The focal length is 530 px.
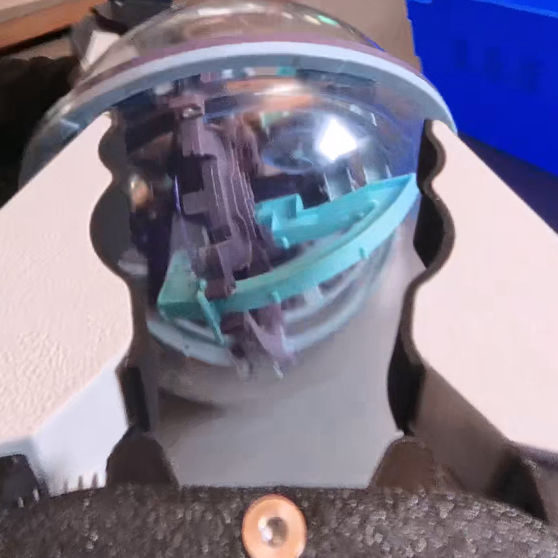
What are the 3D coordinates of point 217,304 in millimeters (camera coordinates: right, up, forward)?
(-18, -5, 158)

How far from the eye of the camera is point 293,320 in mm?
171

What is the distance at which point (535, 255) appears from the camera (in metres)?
0.088

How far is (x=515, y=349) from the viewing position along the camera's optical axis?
75 mm

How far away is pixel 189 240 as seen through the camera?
152mm

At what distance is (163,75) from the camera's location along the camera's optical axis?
0.131m

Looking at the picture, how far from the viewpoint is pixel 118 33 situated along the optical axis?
311mm

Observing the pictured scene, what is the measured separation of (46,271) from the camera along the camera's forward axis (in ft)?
0.278

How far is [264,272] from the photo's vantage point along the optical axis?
155 mm

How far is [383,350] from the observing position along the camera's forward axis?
25.1 centimetres
